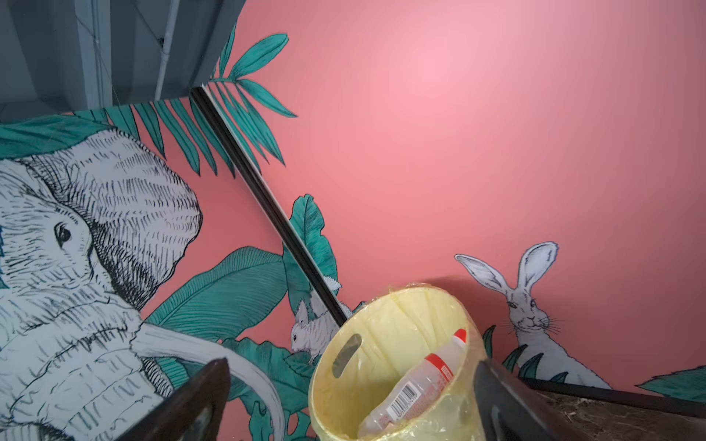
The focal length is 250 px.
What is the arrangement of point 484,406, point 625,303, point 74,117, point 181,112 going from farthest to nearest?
point 181,112, point 74,117, point 625,303, point 484,406

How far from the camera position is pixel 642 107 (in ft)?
0.95

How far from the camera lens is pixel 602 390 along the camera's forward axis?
0.45 meters

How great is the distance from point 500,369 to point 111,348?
672mm

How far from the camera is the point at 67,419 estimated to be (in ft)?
1.40

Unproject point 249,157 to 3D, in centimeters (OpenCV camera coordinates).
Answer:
(-30.6, -20.0, 75.1)

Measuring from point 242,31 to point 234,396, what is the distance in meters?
0.80

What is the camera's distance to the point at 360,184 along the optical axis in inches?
22.49

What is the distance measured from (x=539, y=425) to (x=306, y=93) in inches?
23.36

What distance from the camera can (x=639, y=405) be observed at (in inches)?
15.83

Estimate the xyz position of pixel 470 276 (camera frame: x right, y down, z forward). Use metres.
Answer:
(0.251, 0.094, 0.516)

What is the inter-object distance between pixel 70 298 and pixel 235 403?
391mm

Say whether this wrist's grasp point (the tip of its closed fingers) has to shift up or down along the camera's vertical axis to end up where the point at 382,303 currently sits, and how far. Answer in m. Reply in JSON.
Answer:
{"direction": "down", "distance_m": 0.092}

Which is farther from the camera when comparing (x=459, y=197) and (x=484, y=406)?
(x=459, y=197)

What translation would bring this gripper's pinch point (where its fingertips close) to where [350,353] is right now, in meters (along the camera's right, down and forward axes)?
(0.003, 0.181, 0.395)

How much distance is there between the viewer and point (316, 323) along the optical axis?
799mm

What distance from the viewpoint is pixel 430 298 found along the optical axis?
1.464ft

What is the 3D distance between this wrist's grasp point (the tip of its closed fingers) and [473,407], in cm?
26.1

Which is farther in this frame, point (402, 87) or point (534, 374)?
point (534, 374)

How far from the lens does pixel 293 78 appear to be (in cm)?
53.9

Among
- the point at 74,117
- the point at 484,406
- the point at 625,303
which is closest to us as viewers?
the point at 484,406

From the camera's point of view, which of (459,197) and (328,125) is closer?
(459,197)

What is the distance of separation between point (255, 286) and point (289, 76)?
504 millimetres

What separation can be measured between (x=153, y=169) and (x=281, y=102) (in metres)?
0.34

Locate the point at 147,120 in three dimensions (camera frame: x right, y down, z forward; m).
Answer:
(-0.496, -0.247, 0.606)

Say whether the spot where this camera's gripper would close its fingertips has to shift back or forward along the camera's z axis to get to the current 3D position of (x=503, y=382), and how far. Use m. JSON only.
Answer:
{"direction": "back", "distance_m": 0.023}

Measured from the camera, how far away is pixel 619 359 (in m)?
0.42
